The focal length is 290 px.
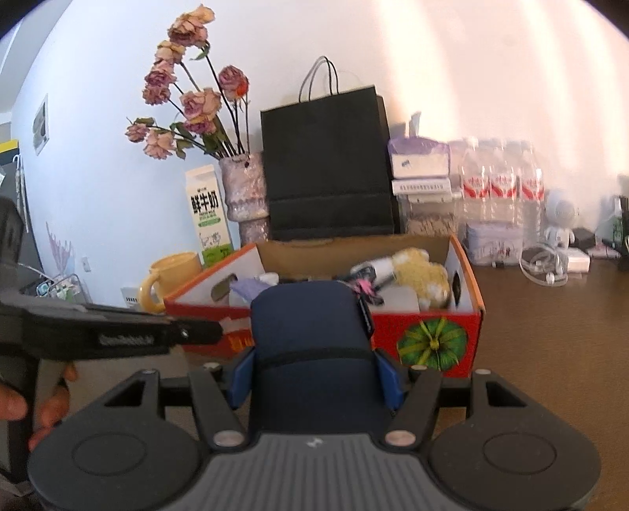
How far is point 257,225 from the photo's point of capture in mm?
643

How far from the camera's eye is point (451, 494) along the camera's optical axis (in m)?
0.038

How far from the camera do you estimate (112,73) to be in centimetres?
73.4

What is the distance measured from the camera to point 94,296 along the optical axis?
1373mm

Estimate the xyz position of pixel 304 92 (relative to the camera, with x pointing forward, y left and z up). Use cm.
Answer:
(57.1, 2.6, 44.3)

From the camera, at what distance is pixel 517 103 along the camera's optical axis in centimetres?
41.3

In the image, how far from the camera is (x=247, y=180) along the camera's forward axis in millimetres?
590

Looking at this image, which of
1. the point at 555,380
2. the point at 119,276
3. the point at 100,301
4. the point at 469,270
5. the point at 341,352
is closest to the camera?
the point at 341,352

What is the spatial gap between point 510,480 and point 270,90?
30.36 inches

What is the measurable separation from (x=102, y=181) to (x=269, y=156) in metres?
0.945

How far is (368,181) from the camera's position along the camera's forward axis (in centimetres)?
50.2

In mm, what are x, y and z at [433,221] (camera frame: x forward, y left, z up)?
(486, -211, 112)

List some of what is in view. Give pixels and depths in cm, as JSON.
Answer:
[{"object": "brown wooden table", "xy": [550, 334], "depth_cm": 24.9}, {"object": "navy zippered pouch", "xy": [310, 326], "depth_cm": 13.9}, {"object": "yellow plush toy", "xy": [423, 275], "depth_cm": 33.2}]

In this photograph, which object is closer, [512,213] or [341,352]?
[341,352]

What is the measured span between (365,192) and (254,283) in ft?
0.956

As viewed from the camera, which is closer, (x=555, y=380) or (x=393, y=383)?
(x=393, y=383)

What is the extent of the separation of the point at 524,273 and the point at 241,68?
78.7 centimetres

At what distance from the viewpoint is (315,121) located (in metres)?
0.498
